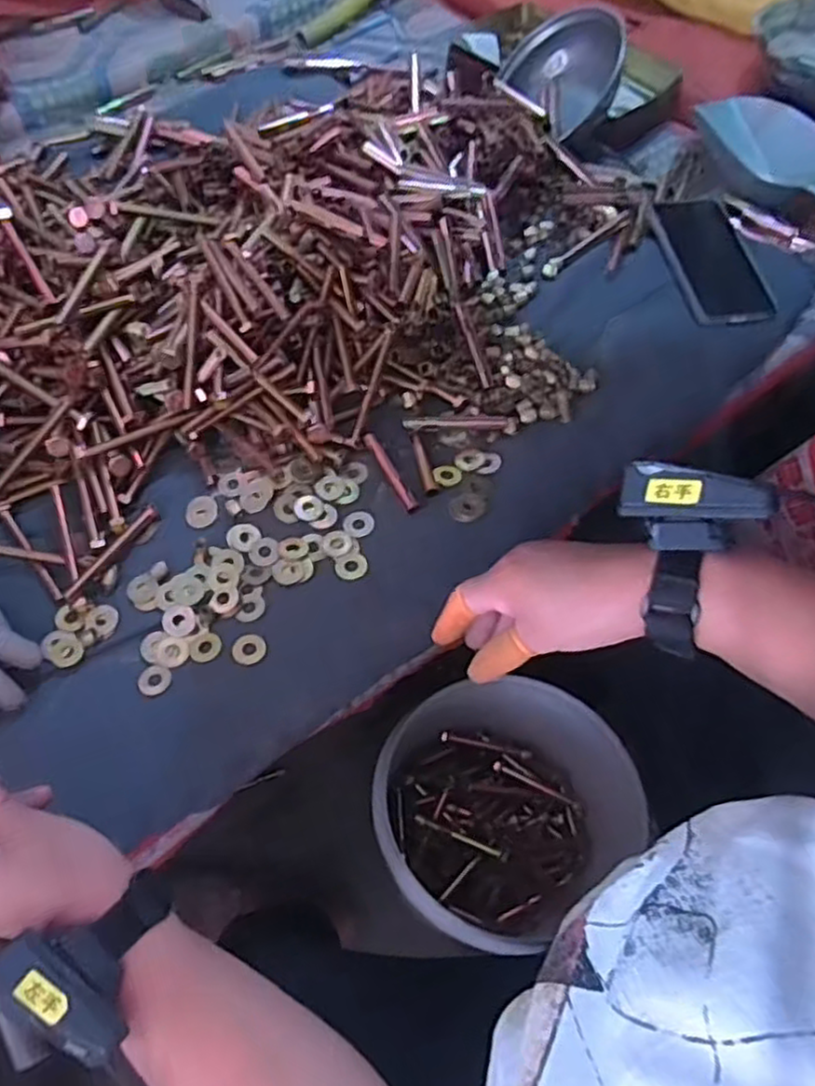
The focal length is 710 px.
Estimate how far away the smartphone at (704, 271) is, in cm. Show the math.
Edges: (679, 202), (741, 325)
Real size across the view ≈ 13.5 cm
Apparent size = sqrt((741 - 679)^2 + (325 - 202)^2) = 138 px
Depth = focal length * real size / apparent size = 710 * 13.5 / 138 = 69.5 cm
